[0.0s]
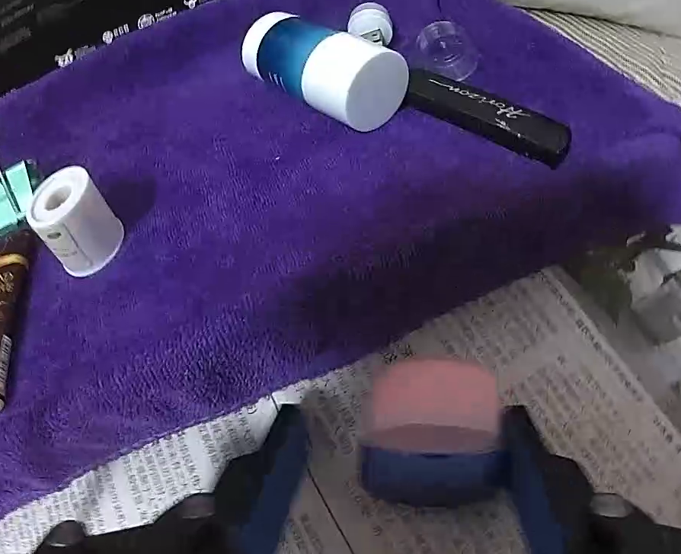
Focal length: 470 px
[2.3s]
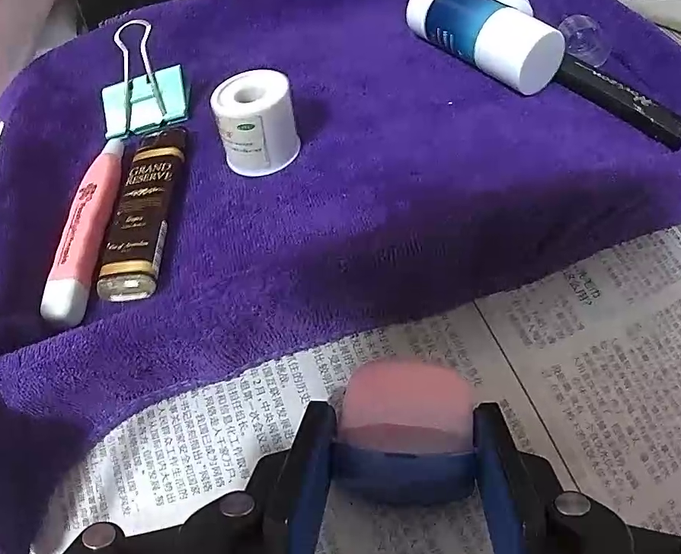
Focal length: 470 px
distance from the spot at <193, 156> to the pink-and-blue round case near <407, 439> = 14.4 cm.
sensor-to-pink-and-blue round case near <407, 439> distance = 10.3 cm.
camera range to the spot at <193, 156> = 18.6 cm.
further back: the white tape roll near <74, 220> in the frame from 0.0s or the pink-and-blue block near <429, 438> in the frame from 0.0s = The white tape roll.
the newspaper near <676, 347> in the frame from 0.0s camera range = 12.3 cm.
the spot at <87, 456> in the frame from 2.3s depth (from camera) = 12.4 cm.
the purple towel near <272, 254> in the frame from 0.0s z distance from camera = 15.6 cm.
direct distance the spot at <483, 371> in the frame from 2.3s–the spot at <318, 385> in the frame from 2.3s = 4.8 cm.
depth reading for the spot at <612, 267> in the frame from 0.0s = 14.3 cm.
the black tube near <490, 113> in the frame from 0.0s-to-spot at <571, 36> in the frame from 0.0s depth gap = 7.2 cm.
